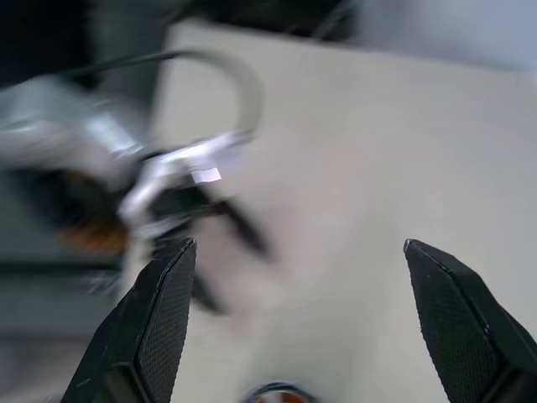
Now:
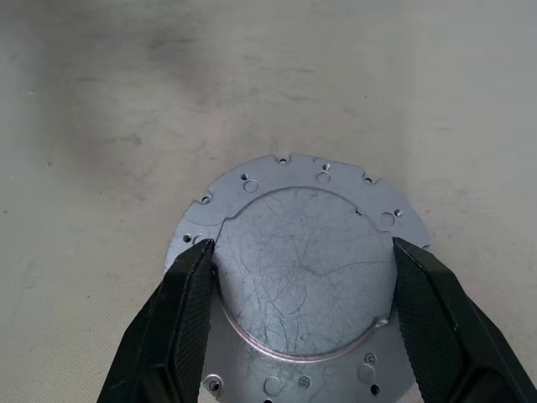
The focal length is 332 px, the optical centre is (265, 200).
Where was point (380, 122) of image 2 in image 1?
[339, 380]
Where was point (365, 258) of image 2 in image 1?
out of view
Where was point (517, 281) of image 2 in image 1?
out of view
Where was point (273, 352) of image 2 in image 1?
out of view
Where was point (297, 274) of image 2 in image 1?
out of view
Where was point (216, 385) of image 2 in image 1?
out of view
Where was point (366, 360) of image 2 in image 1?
out of view
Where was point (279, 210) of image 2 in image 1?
out of view
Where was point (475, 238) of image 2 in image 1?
out of view
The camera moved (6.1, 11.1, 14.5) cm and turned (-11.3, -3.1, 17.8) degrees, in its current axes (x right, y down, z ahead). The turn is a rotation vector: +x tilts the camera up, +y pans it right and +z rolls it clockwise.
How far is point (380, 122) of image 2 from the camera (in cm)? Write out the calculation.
Match in image 1: (339, 380)
Lens distortion: small
With the camera's turn undone = (339, 380) rotated by (11.3, 3.1, -17.8) degrees = (391, 275)
Parallax in y = 275 - 122 = 153 px
Pixels from centre = 275 - 200 = 75 px
Depth = (focal length · move down - pixels from centre · move ahead) / parallax = (332 · 11.1 - 75 · 14.5) / 153 = (3685.2 - 1087.5) / 153 = 2597.7 / 153 = 17.0 cm
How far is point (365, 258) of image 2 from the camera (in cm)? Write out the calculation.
Match in image 1: out of view, so can't triangulate
Estimated depth ≈ 9.8 cm
